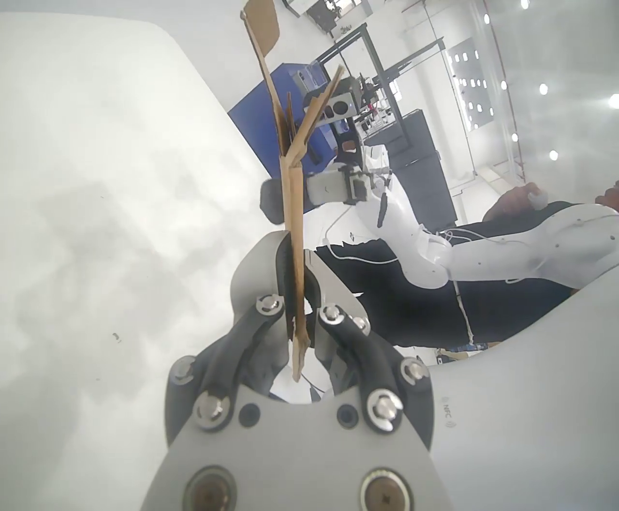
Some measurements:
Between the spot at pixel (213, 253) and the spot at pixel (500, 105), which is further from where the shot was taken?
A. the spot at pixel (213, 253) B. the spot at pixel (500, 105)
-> B
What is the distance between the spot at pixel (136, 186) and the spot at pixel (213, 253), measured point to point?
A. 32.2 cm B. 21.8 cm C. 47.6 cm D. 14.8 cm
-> D
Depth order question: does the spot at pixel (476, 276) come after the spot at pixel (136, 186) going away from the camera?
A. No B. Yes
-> B
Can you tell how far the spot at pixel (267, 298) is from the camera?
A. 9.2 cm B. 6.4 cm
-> A
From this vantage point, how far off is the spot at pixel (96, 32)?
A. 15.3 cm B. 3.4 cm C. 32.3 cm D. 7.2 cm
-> C
